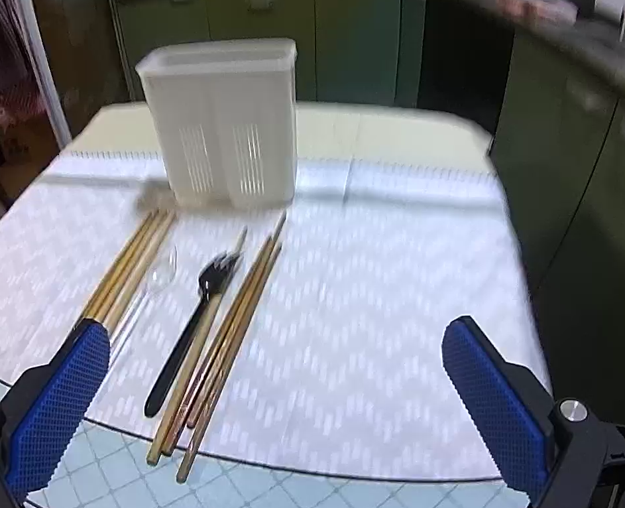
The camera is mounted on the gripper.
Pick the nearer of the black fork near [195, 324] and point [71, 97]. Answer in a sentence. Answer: That would be the black fork near [195, 324].
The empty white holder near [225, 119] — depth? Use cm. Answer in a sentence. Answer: It's 35 centimeters away.
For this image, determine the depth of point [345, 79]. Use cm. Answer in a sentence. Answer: That's 181 centimeters.
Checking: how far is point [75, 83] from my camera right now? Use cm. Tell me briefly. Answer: Somewhere near 113 centimeters.
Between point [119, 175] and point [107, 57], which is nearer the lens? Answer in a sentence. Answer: It looks like point [119, 175] is nearer.
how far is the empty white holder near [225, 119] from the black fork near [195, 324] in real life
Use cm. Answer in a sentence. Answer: That's roughly 18 centimeters.
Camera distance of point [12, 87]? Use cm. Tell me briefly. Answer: Roughly 101 centimeters from the viewpoint.
